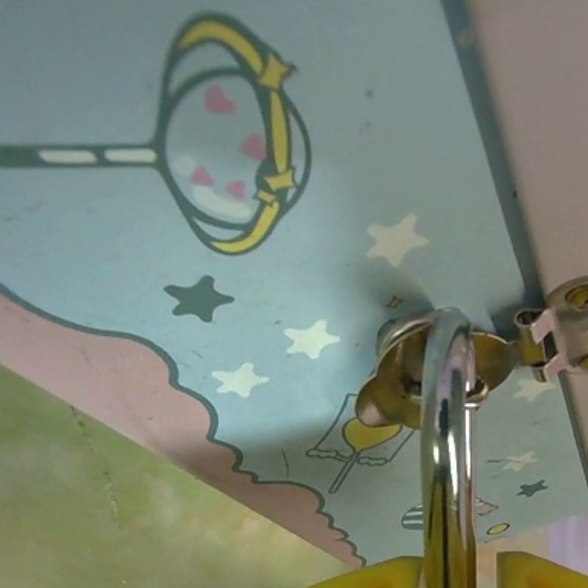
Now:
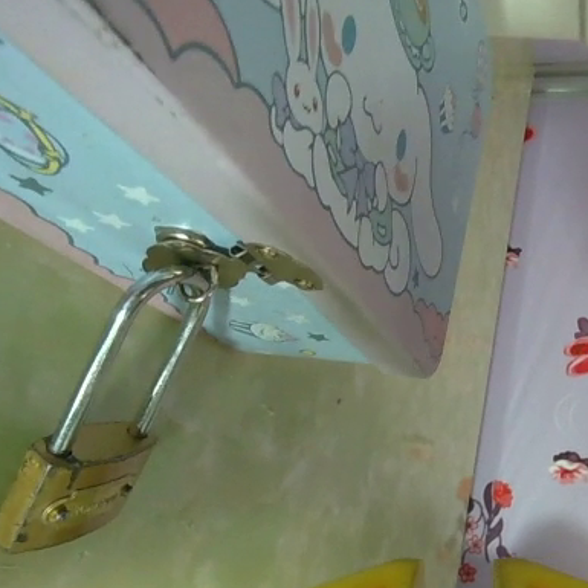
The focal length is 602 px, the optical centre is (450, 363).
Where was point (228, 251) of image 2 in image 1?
hidden
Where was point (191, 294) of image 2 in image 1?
out of view
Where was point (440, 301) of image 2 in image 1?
hidden
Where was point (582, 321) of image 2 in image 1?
out of view
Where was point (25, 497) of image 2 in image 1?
out of view
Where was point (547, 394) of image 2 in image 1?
out of view
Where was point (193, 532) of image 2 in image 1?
out of view
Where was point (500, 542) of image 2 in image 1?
out of view
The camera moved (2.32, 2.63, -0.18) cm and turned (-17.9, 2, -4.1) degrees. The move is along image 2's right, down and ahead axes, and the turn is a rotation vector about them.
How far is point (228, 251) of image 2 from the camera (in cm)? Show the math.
Same point in image 1: hidden, so can't triangulate
Depth ≈ 12.3 cm
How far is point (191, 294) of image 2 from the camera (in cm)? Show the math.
Same point in image 1: out of view, so can't triangulate
Depth ≈ 13.3 cm
